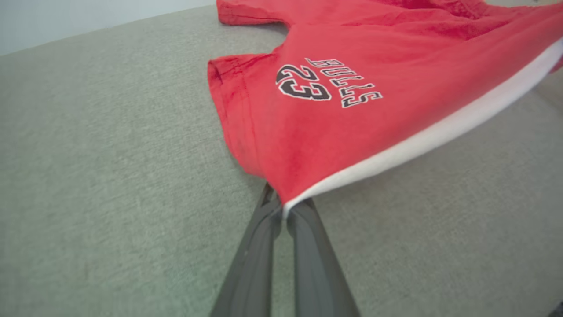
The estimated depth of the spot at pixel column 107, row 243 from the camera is 4.6 inches.
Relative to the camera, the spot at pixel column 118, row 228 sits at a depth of 4.8 inches.
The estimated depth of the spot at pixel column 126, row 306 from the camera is 4.1 inches.
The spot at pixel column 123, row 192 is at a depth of 5.2 inches.
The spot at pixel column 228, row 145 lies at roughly 5.7 inches from the camera.
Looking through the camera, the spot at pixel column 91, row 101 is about 6.8 inches away.
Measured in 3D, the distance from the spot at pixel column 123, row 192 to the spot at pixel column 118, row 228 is 0.9 inches.
